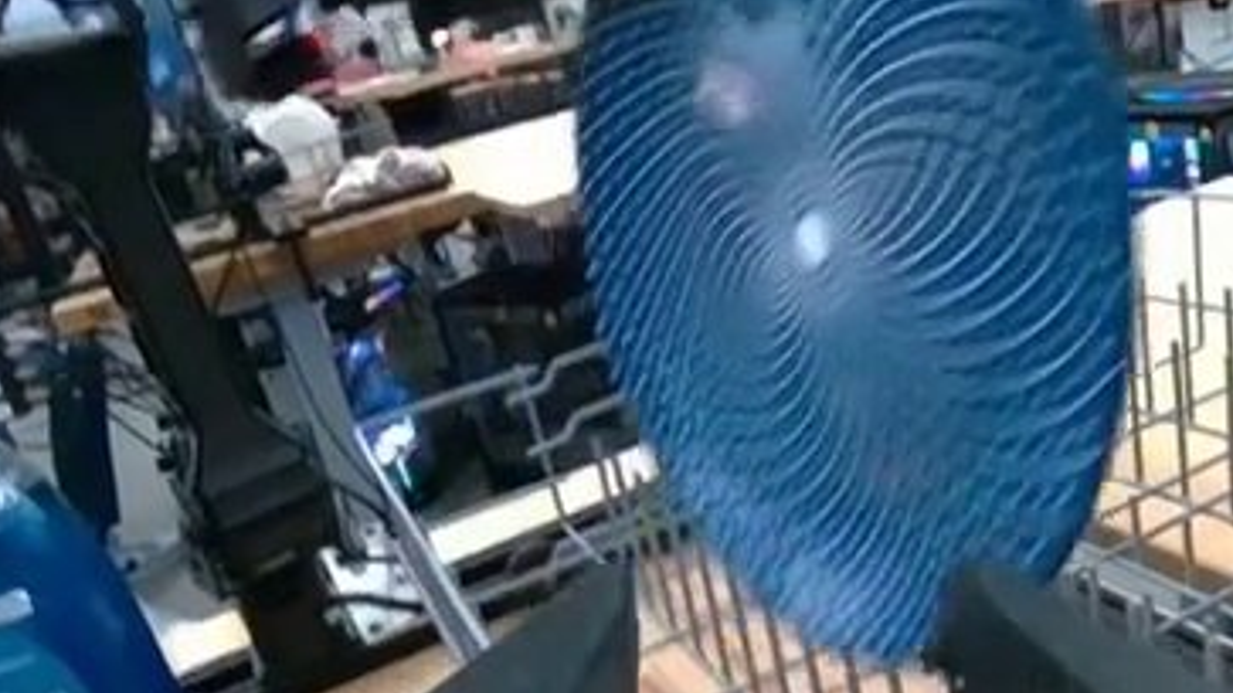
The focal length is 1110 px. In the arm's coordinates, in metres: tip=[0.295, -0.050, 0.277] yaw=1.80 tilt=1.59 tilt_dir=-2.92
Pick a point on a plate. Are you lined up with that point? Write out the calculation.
Plate: at (854, 205)
Going straight down, the gripper lands: below the image
Offset right in the image ~ 0.031 m
Offset up in the image ~ 0.174 m
Image right, in the arm's axes = (cos(yaw), sin(yaw)) = (cos(1.80), sin(1.80)) = (-0.227, 0.974)
Image up, in the arm's axes = (-sin(yaw), cos(yaw)) = (-0.974, -0.227)
Move = offset right * image right + offset up * image up = 0.031 * (-0.227, 0.974) + 0.174 * (-0.974, -0.227) = (-0.177, -0.009) m
Target = tip + move = (0.295, -0.050) + (-0.177, -0.009) = (0.118, -0.059) m
Length of the move = sqrt((-0.177)**2 + (-0.009)**2) = 0.177 m
Lined up (within 0.02 m)? 0.177 >= 0.02, so no
